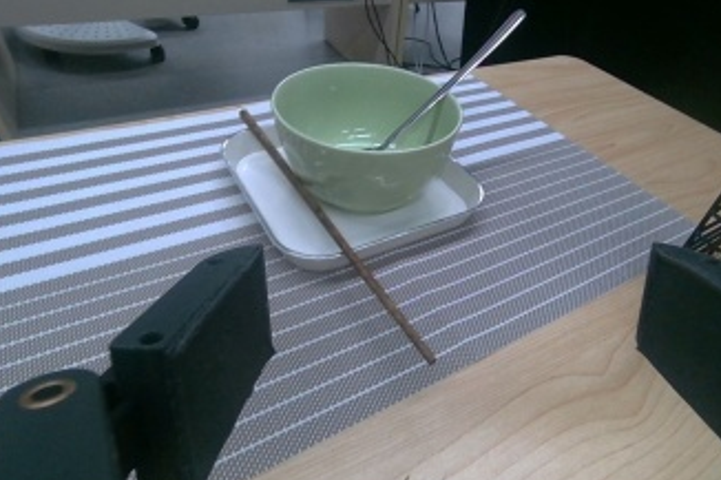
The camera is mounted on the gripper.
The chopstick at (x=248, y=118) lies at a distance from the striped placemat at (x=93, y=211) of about 12.3 centimeters.
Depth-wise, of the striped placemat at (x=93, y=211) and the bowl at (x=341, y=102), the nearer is the striped placemat.
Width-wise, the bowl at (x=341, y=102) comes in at 11.4 centimeters.
